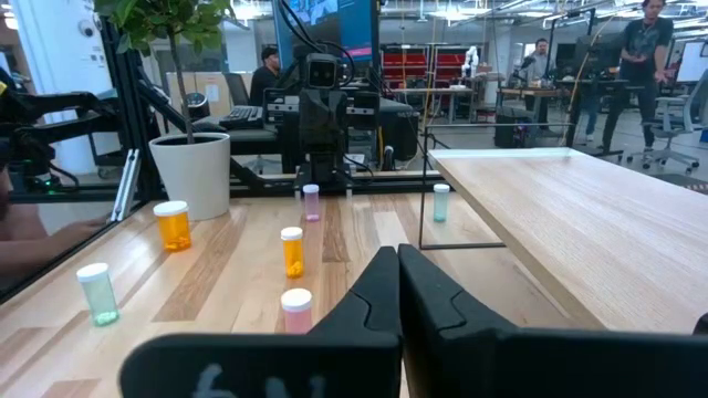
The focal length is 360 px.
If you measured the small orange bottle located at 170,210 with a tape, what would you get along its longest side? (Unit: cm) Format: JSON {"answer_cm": 7.3}
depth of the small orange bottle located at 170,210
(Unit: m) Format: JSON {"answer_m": 0.508}
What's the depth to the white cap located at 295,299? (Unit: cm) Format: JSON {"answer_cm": 30.9}
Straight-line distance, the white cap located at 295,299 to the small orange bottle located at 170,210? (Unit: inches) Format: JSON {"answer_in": 11.8}
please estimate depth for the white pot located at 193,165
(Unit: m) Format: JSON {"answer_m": 0.594}
